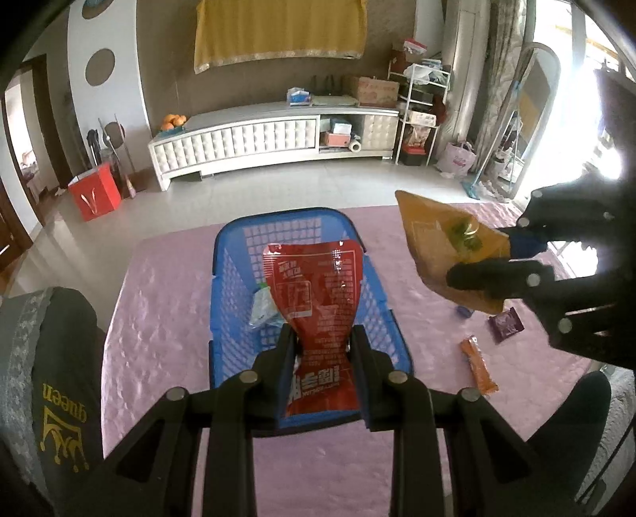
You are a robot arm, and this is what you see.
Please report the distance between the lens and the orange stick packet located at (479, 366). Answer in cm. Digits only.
28.1
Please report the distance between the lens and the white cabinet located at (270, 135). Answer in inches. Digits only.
52.1
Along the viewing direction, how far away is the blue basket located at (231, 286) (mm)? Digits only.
285
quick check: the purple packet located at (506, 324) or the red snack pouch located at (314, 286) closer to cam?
red snack pouch
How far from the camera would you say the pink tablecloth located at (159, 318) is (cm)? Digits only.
33.5
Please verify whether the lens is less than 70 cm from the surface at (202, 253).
yes
